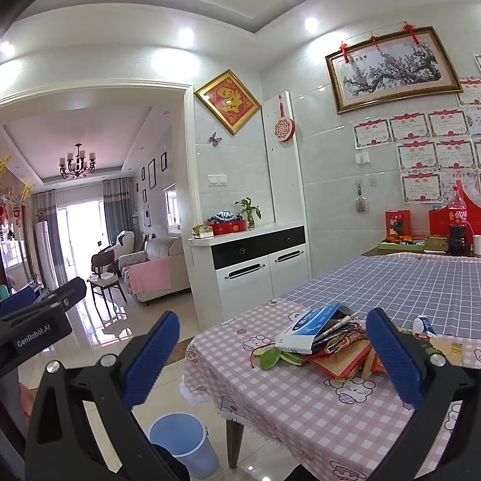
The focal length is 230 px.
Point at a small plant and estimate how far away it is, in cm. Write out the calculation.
Position in the image: (246, 202)
Edge pixels: (243, 198), (254, 222)
Span in pixels = √((254 − 243)² + (222 − 198)²) = 26 px
Real span ≈ 20.9 cm
Depth = focal length × real span ÷ span in pixels = 230 × 20.9 ÷ 26 = 184.9 cm
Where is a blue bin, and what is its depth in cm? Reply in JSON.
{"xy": [180, 433], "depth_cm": 68.4}
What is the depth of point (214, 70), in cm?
155.7
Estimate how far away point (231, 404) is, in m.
0.468
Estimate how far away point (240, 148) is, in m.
1.827
